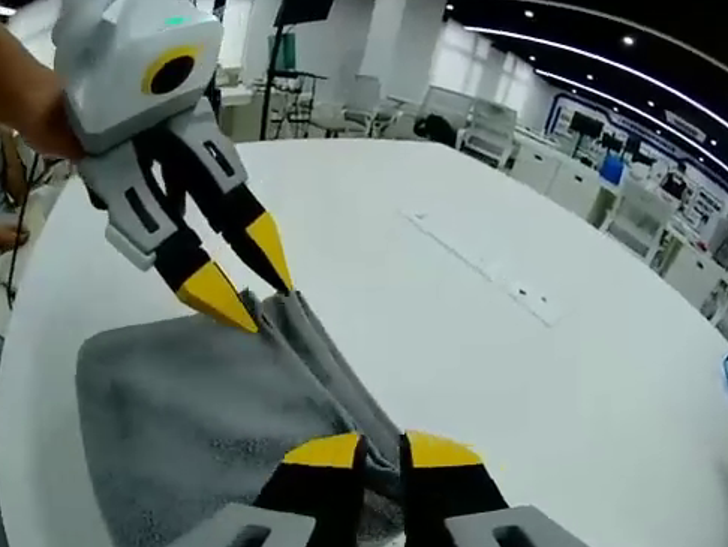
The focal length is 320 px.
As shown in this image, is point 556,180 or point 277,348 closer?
point 277,348

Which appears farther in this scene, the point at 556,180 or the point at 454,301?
the point at 556,180

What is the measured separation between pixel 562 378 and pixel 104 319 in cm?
44.0

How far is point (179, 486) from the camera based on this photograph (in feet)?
0.383

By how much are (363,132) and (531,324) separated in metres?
3.230

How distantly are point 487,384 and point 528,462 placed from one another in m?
0.077

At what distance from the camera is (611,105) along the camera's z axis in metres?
4.317

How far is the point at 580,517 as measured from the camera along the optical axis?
13.7cm

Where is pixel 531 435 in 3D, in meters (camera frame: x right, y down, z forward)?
(0.131, 0.125, 0.200)

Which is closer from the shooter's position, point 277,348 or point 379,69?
point 277,348

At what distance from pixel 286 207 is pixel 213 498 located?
1.256ft

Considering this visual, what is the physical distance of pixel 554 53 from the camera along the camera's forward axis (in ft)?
13.461

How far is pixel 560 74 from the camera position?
4810 millimetres

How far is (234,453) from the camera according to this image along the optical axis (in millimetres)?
139

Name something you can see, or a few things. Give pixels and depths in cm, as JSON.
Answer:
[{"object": "desk", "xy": [477, 333], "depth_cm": 28.9}, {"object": "towel", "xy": [177, 423], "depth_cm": 14.3}]

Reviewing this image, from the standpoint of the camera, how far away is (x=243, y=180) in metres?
0.176

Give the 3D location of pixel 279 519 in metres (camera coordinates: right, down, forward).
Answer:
(-0.019, 0.054, 0.052)

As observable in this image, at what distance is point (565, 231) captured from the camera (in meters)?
0.608
